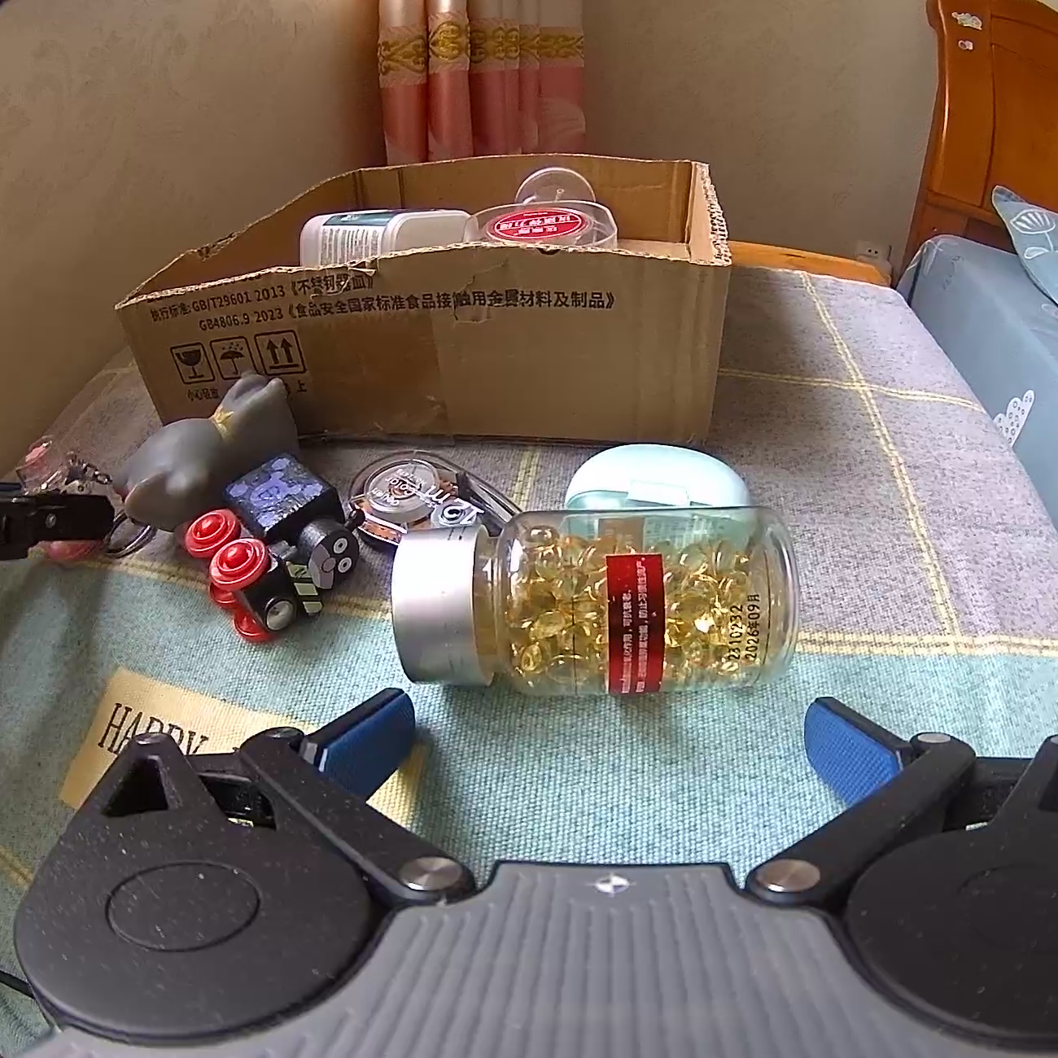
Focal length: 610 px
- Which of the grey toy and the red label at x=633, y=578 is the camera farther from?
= grey toy
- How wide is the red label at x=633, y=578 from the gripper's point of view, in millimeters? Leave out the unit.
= 12
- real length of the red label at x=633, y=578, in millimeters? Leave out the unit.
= 31
